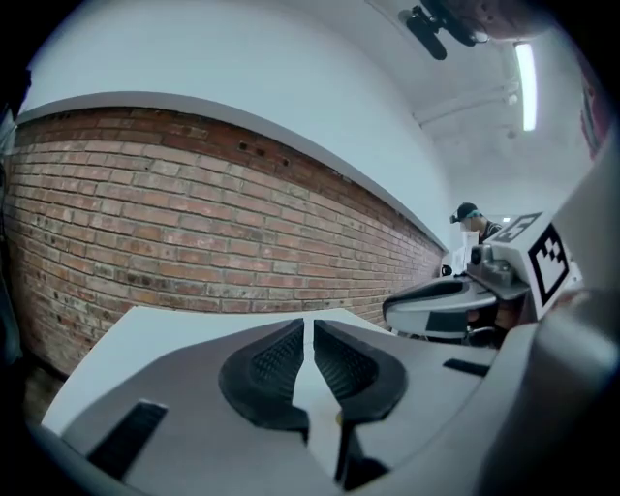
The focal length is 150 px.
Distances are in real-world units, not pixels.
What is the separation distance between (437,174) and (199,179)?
2660 millimetres

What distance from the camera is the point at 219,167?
47.8cm

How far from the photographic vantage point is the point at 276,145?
58.6cm

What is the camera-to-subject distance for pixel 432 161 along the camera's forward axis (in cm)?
149.4

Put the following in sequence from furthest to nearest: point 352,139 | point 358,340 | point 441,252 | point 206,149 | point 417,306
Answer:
point 441,252 > point 352,139 > point 206,149 > point 417,306 > point 358,340

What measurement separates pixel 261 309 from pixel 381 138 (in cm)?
124.7

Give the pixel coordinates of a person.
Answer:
(467,217)

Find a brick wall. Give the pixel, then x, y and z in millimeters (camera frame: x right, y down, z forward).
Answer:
[194,223], at (-421, -92, 450)

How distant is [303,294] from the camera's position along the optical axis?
2.304 feet

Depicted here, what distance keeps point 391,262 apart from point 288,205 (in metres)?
0.98

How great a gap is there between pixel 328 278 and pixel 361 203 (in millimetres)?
518

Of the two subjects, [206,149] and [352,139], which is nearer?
[206,149]

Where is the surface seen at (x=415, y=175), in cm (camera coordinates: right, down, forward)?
(96.0, -66.8, 109.5)

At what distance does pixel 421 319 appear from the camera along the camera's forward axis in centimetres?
10.0

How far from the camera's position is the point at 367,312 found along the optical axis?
101.7 cm

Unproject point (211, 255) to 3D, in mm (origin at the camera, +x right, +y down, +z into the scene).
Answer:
(-366, 25, 487)

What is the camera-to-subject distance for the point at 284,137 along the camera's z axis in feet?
1.69

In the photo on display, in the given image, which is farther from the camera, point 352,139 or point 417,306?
point 352,139

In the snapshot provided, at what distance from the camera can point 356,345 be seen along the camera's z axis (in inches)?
2.58
